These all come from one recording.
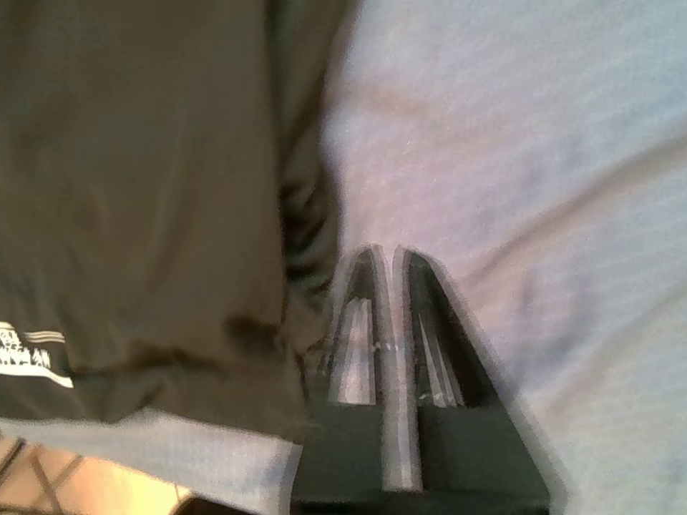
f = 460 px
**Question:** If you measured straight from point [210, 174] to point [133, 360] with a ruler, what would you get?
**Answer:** Close to 0.127 meters.

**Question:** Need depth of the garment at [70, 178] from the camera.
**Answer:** The camera is 0.210 meters from the garment at [70, 178].

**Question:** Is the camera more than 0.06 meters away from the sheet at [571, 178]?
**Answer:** Yes.

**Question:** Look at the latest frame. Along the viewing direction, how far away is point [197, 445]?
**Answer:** About 0.291 meters from the camera.

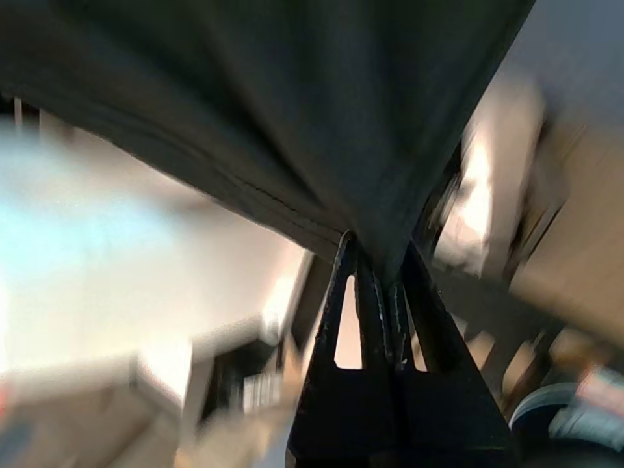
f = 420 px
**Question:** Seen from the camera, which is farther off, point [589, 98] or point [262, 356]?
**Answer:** That would be point [262, 356].

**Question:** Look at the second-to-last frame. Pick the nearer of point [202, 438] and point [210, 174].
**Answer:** The closer one is point [210, 174].

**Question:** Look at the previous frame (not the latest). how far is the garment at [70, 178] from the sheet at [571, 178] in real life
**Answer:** Around 0.209 meters.

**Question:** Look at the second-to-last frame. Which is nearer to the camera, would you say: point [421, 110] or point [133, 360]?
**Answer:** Point [421, 110], it seems.

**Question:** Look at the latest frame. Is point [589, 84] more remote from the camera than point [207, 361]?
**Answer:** No.

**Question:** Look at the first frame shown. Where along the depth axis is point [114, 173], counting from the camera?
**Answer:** The camera is 0.204 meters from point [114, 173].

